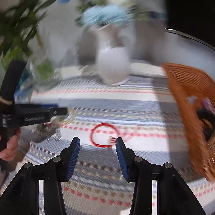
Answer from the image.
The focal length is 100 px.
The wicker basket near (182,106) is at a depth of 15 cm.
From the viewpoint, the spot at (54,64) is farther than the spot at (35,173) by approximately 28 cm.
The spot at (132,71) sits 31 cm from the camera.
